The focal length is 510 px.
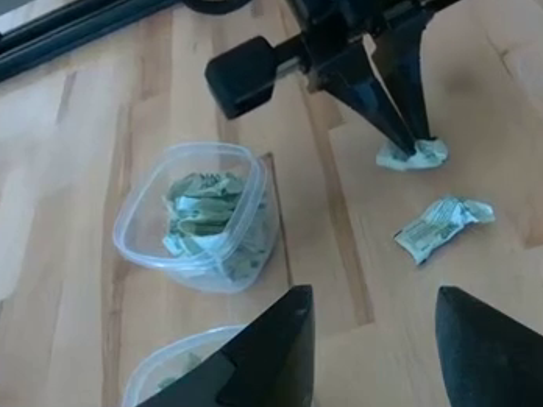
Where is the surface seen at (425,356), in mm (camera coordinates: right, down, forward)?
(75, 75, 239)

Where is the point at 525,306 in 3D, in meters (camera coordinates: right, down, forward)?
(0.124, 0.050, 0.232)

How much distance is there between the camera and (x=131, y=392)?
23.5 centimetres

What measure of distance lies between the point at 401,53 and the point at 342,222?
0.102 meters

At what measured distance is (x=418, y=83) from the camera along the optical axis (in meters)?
0.283

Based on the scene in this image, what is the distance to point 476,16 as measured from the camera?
362 mm

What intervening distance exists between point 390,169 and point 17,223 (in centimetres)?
32.5

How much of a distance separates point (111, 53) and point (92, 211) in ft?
0.727

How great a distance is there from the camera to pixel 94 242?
0.401 meters

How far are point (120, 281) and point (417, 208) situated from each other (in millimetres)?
210

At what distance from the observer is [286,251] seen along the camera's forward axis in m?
0.310

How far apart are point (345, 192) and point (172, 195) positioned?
0.108 m

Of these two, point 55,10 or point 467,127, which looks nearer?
point 467,127

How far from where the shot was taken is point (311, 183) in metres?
0.332

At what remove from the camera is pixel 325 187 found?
0.325 m

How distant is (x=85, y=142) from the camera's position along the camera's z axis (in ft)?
1.598

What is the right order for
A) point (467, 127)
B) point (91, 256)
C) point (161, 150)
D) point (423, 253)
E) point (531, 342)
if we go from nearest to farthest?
point (531, 342)
point (423, 253)
point (467, 127)
point (91, 256)
point (161, 150)

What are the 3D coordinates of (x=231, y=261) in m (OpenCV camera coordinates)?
(-0.021, 0.033, 0.288)

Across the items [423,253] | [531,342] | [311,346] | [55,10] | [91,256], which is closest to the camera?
[531,342]

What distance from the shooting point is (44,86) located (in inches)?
22.98

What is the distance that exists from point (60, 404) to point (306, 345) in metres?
0.290

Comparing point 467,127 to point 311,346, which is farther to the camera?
point 467,127
